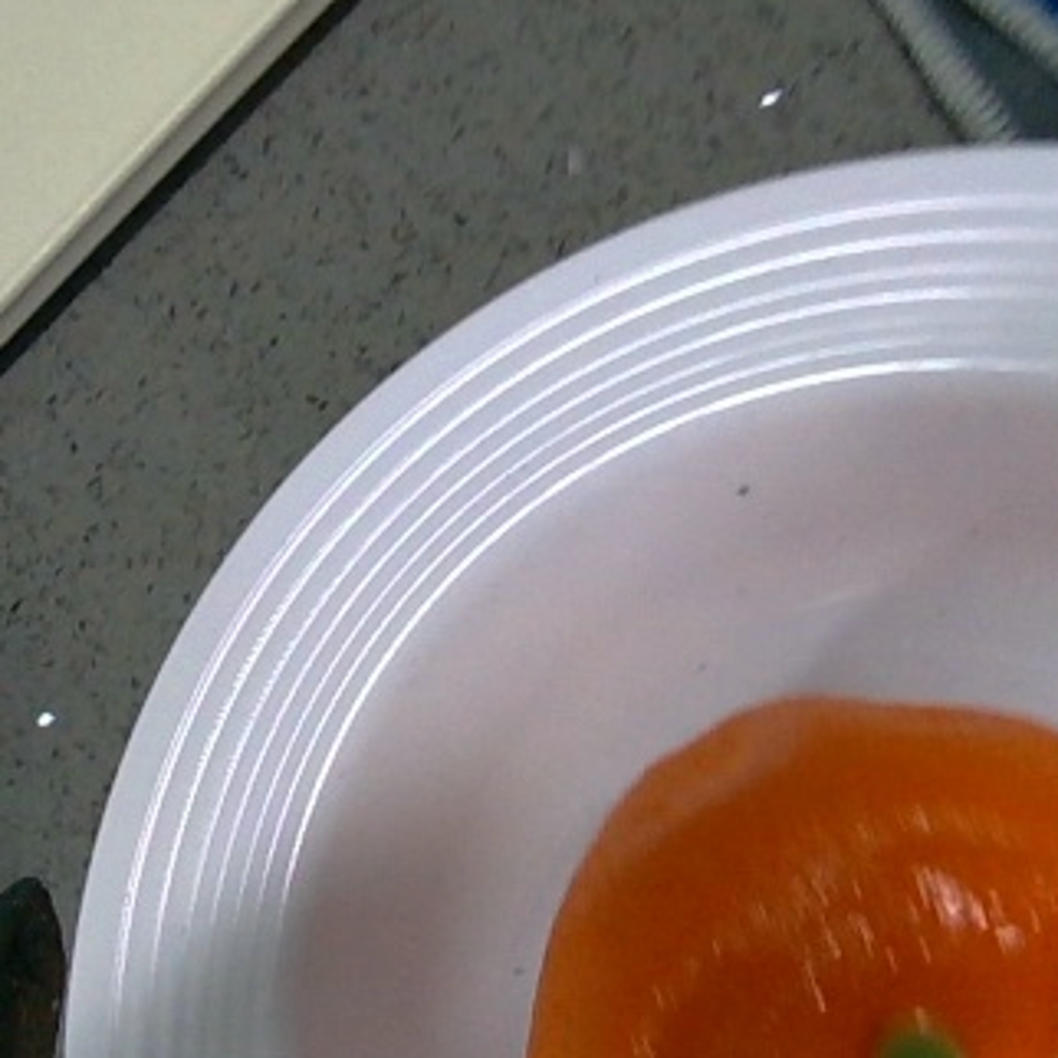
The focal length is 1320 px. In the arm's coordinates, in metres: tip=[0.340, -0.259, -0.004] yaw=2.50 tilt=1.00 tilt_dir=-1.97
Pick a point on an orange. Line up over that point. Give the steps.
Orange: at (865, 1049)
Where the gripper would land: (656, 981)
Gap right in the image: about 0.018 m
Gap up in the image: about -0.007 m
Image right, in the arm's axes = (cos(yaw), sin(yaw)) = (cos(2.50), sin(2.50)) = (-0.801, 0.598)
Image up, in the arm's axes = (-sin(yaw), cos(yaw)) = (-0.598, -0.801)
Move = gap right * image right + gap up * image up = 0.018 * (-0.801, 0.598) + (-0.007) * (-0.598, -0.801) = (-0.010, 0.016) m
New position = tip + move = (0.340, -0.259) + (-0.010, 0.016) = (0.330, -0.243) m
Length of the move = sqrt((-0.010)^2 + 0.016^2) = 0.019 m
Lined up before moving (within 0.02 m)? 0.019 < 0.02, so yes
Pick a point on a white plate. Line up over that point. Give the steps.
White plate: at (248, 875)
Where the gripper would land: (656, 981)
Gap right in the image: about -0.066 m
Gap up in the image: about 0.028 m
Image right, in the arm's axes = (cos(yaw), sin(yaw)) = (cos(2.50), sin(2.50)) = (-0.801, 0.598)
Image up, in the arm's axes = (-sin(yaw), cos(yaw)) = (-0.598, -0.801)
Move = gap right * image right + gap up * image up = -0.066 * (-0.801, 0.598) + 0.028 * (-0.598, -0.801) = (0.036, -0.062) m
New position = tip + move = (0.340, -0.259) + (0.036, -0.062) = (0.376, -0.321) m
Length of the move = sqrt(0.036^2 + (-0.062)^2) = 0.072 m
Lined up before moving (within 0.02 m)? 0.072 >= 0.02, so no
